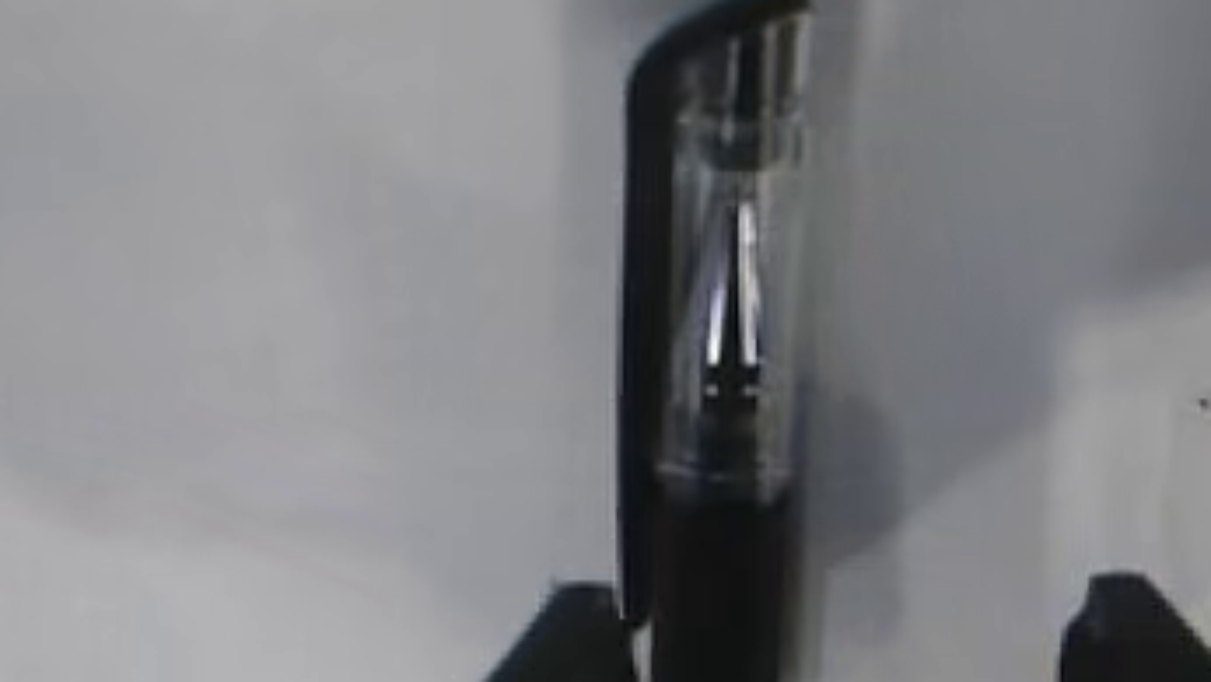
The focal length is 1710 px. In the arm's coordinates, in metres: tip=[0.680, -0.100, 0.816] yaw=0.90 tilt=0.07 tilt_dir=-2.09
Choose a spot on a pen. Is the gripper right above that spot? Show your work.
Pen: at (722, 410)
Spot straight below the gripper: (844, 512)
Gap right in the picture ~ -0.009 m
Gap up in the picture ~ 0.011 m
Picture right, in the arm's axes = (cos(yaw), sin(yaw)) = (cos(0.90), sin(0.90)) = (0.622, 0.783)
Picture up, in the arm's axes = (-sin(yaw), cos(yaw)) = (-0.783, 0.622)
Move = gap right * picture right + gap up * picture up = -0.009 * (0.622, 0.783) + 0.011 * (-0.783, 0.622) = (-0.014, 0.000) m
New position = tip + move = (0.680, -0.100) + (-0.014, 0.000) = (0.666, -0.100) m
Distance to move = sqrt((-0.014)**2 + 0.000**2) = 0.014 m
Lined up (within 0.02 m)? 0.014 < 0.02, so yes
